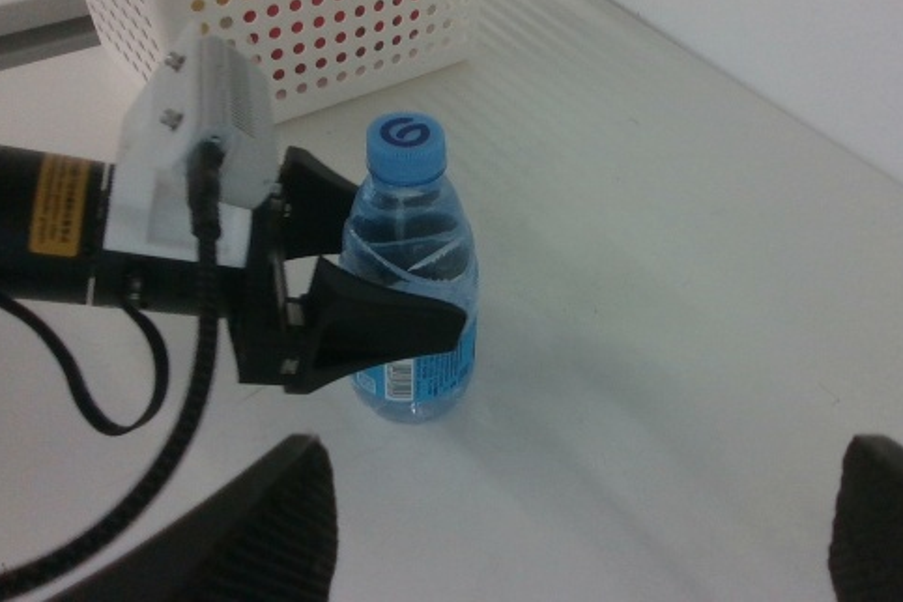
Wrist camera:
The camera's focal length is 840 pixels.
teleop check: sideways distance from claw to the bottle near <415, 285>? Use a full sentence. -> The TCP must translate sideways to align with the bottle near <415, 285>, by 2.4 in left.
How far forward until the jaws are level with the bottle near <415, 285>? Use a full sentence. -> Only counting the approach direction, the bottle near <415, 285> is forward of the fingertip plane by 9.0 in.
